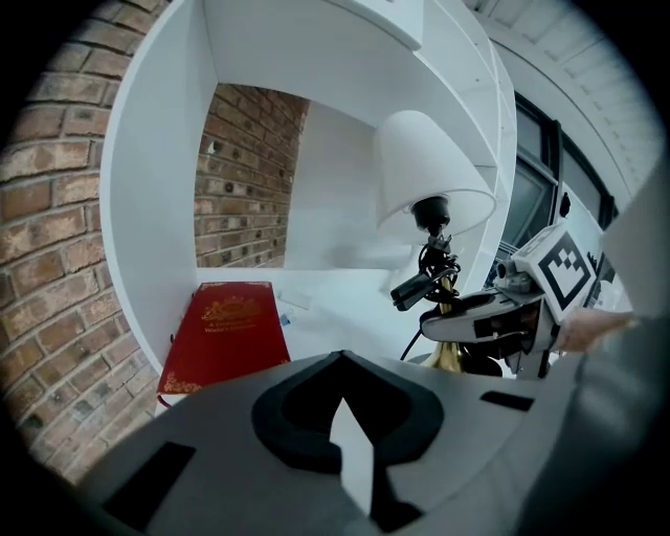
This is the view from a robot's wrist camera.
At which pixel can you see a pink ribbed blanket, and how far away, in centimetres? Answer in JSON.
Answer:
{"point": null, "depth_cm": null}
How far does the spot at pixel (x=246, y=310) lie from the point of view of this shot in centimetres? Answer in JSON.
Answer:
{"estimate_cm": 26.1}
Now find how far the spot at pixel (x=360, y=308) is from the spot at pixel (x=453, y=158). (in centimetres) Answer in JSON.
Answer:
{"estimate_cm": 39.0}
